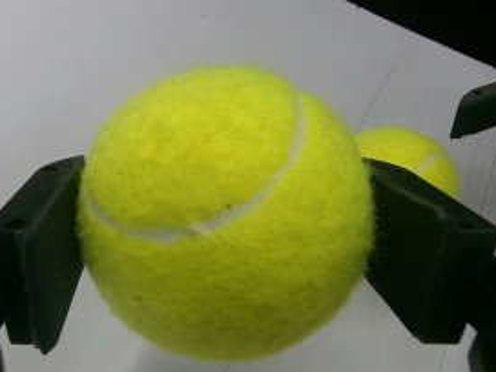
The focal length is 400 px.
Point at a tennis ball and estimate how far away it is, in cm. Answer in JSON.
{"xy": [396, 144], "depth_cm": 18.5}
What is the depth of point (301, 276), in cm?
7.3
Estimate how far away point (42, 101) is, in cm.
25.1
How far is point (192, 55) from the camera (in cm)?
29.4
